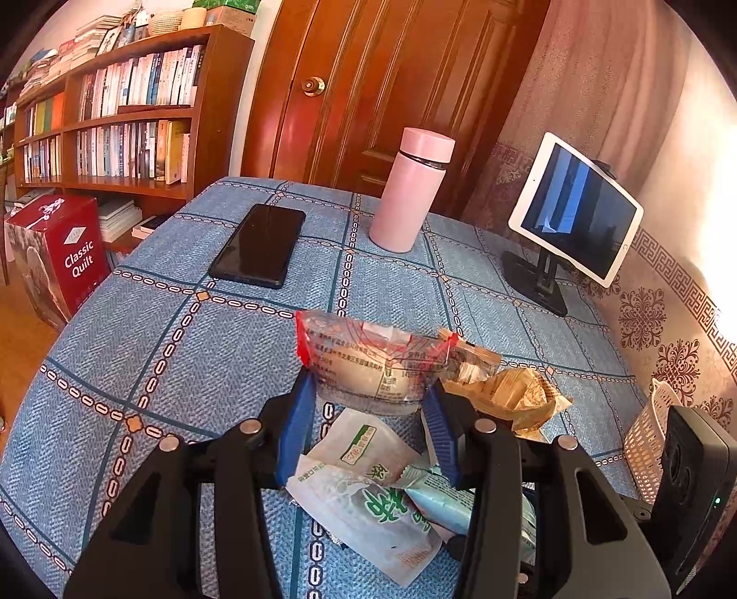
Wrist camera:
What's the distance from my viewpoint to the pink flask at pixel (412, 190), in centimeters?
approx. 31.8 centimeters
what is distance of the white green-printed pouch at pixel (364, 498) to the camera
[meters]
approx. 0.122 meters
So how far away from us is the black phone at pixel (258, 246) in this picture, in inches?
approx. 11.3 inches
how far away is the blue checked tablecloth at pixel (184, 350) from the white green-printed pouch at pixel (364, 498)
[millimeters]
approx. 159 millimeters
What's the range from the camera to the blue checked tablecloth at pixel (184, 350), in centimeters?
approx. 17.8 centimeters
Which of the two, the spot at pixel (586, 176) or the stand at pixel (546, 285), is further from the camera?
the stand at pixel (546, 285)
